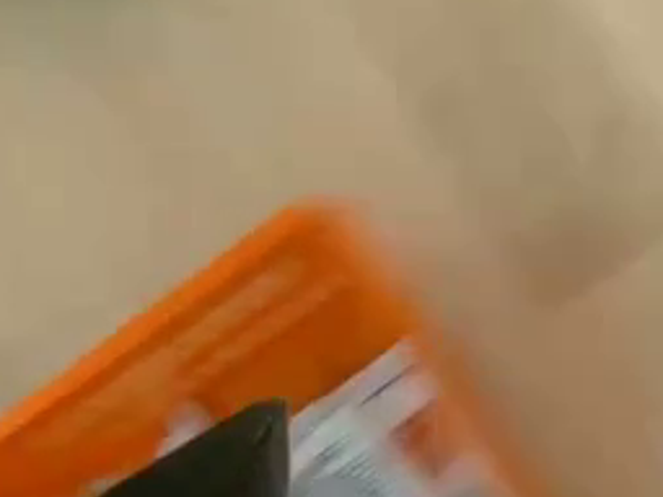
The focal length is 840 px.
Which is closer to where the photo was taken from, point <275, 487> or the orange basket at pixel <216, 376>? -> point <275, 487>
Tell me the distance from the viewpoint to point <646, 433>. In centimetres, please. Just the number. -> 19.0
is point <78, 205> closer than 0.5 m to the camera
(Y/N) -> Y
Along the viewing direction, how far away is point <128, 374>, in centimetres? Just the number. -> 17.9
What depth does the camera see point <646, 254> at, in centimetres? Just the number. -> 19.0
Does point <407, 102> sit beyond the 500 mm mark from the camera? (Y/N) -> N
